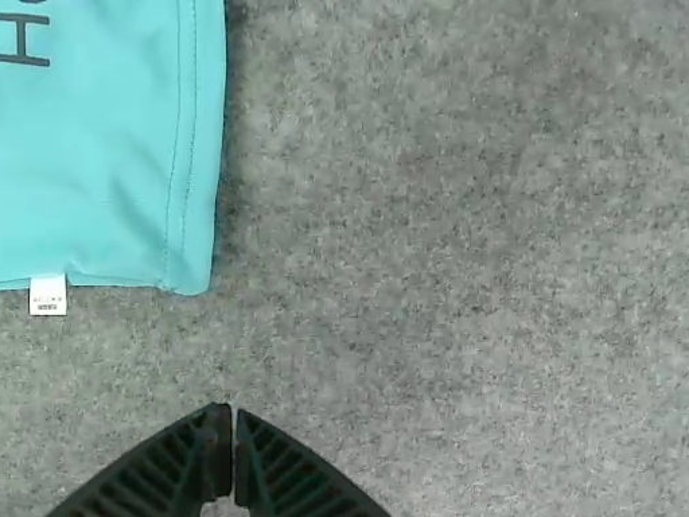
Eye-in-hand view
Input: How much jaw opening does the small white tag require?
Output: Around 0.015 m
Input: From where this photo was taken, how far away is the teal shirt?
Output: Around 0.229 m
